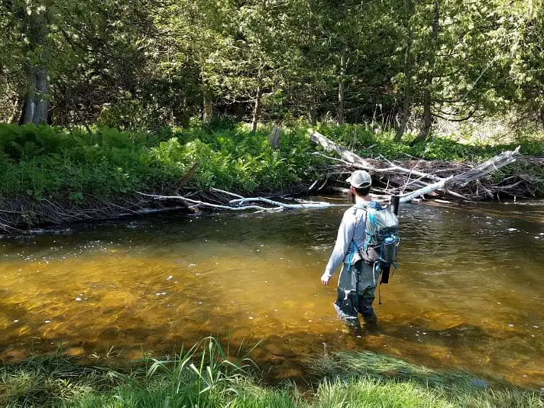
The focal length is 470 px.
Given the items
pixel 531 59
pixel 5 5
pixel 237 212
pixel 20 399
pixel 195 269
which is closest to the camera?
pixel 20 399

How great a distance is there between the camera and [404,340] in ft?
16.5

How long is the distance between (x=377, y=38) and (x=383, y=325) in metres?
15.4

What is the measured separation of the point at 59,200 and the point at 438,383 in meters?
9.11

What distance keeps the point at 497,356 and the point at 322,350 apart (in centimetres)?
173

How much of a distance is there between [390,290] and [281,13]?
14.9 m

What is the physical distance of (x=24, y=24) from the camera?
988 cm

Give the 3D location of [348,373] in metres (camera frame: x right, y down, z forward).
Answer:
(0.65, 1.46, 4.04)

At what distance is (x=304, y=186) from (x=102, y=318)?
9.98 metres

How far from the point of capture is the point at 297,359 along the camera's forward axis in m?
4.55

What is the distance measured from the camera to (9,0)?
32.1 feet

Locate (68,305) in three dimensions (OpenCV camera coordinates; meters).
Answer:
(-2.56, 1.27, 5.85)

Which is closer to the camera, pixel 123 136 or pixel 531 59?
pixel 123 136

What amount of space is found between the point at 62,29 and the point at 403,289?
9.26 meters

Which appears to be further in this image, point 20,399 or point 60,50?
point 60,50

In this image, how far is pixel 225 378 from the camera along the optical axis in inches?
132

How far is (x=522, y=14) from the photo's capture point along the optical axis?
15.8m

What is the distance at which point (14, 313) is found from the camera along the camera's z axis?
554cm

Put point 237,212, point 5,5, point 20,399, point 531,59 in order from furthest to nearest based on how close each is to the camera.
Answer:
1. point 531,59
2. point 237,212
3. point 5,5
4. point 20,399

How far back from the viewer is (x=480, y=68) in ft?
54.1

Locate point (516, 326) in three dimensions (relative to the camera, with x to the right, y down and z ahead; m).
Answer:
(2.79, 1.40, 5.38)

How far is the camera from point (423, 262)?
26.1 feet

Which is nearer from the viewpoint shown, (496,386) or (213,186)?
(496,386)
